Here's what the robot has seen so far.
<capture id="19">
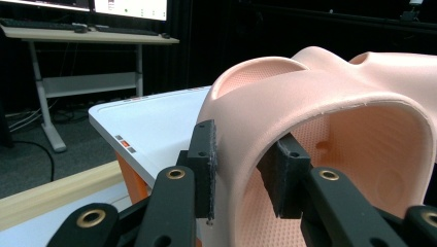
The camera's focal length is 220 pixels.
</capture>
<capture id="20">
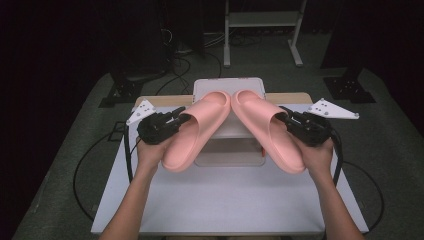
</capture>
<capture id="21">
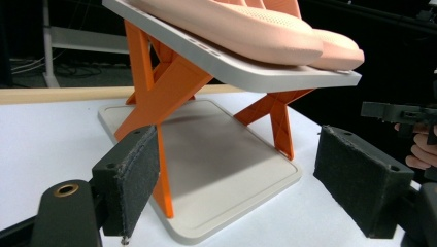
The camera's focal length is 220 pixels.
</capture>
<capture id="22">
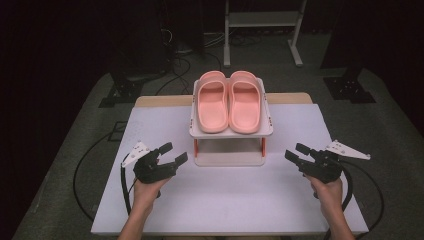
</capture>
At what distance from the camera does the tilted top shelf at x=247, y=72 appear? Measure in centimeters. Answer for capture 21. It's 13.2 cm away.
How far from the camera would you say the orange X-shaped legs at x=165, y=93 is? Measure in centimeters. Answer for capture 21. 19.2 cm from the camera.
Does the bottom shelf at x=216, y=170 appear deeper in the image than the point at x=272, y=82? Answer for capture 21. Yes.
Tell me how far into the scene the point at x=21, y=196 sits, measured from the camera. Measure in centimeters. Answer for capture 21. 20.4 cm or so.
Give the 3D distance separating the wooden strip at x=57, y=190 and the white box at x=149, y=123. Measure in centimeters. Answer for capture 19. Somewhere around 27.7 cm.
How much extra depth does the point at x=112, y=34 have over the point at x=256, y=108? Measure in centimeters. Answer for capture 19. Estimated 145.3 cm.
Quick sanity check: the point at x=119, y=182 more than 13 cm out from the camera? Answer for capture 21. No.
